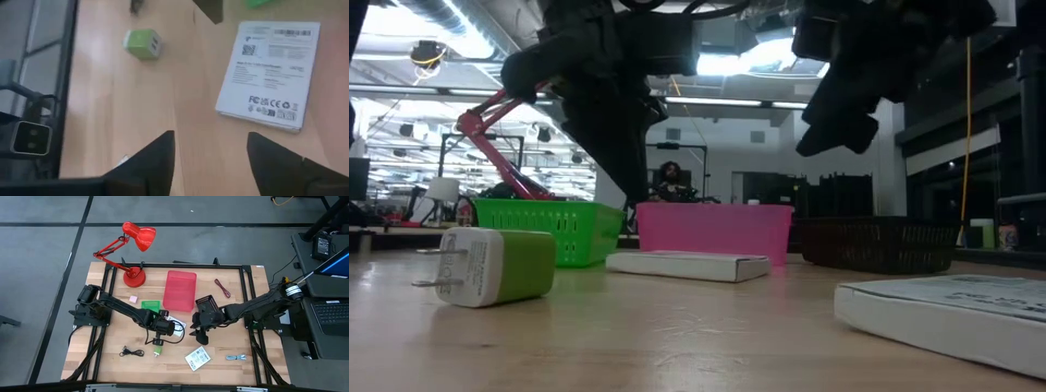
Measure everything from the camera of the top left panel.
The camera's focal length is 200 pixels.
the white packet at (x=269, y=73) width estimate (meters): 0.081
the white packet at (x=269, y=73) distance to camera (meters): 0.199
